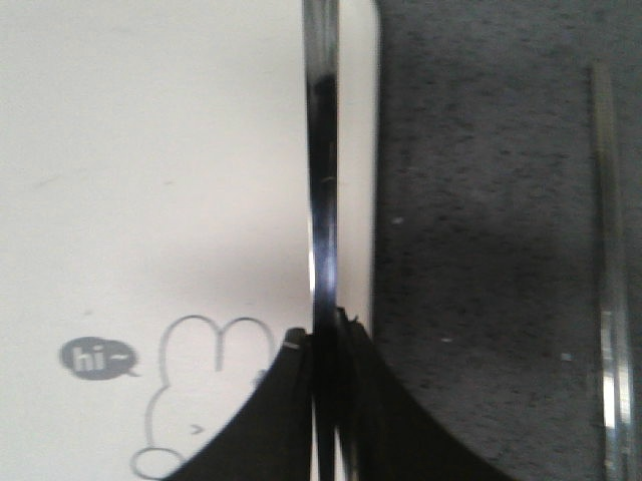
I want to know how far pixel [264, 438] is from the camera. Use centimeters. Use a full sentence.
Pixel [264, 438] is at a depth of 7.1cm.
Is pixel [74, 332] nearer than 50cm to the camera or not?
yes
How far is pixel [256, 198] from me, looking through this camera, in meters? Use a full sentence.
Seen from the camera, pixel [256, 198] lies at a depth of 0.213m.
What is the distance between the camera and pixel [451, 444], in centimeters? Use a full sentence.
The camera is separated from pixel [451, 444] by 6.9cm.
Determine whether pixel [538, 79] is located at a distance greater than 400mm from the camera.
no
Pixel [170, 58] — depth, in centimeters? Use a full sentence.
In camera coordinates, pixel [170, 58] has a depth of 21.3cm.
